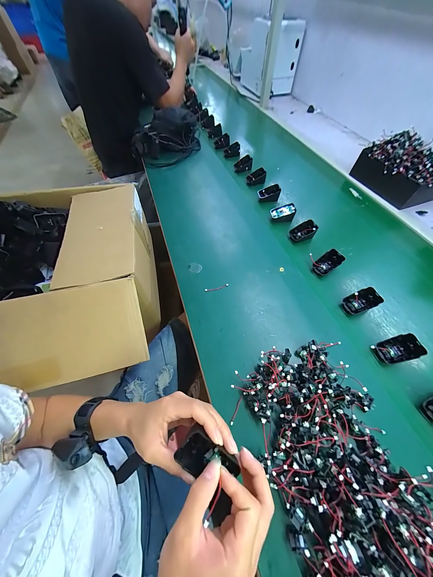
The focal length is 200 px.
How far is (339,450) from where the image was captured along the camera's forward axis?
28.5cm

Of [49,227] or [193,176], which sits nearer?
[49,227]

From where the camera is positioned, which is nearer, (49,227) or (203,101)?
(49,227)

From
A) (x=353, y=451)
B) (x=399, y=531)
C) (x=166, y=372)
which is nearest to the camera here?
(x=399, y=531)

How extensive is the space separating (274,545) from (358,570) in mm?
97

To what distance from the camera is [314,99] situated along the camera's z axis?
3.811ft

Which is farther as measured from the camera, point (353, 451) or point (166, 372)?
point (166, 372)

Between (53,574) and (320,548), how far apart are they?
31.2 cm

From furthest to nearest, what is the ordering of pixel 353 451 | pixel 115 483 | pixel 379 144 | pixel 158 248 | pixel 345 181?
1. pixel 158 248
2. pixel 345 181
3. pixel 379 144
4. pixel 115 483
5. pixel 353 451

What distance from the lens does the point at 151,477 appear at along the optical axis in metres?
0.392

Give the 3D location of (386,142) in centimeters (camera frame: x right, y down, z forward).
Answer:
(53.7, -46.0, 62.9)

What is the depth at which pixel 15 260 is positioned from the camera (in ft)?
1.630

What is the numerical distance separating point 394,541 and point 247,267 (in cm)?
46.4

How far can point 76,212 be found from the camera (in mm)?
585

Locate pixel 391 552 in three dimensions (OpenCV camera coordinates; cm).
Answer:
(19.5, 29.6, 22.3)

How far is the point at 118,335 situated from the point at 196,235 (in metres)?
0.332

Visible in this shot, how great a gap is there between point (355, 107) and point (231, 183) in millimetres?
1043

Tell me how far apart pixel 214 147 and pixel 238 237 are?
0.567 m

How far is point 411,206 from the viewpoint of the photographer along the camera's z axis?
637 millimetres

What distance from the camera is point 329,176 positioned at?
76.9 cm

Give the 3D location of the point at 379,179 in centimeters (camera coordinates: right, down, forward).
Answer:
(50.6, -33.9, 61.9)

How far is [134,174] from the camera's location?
1.063 meters

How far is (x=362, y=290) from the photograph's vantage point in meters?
0.439
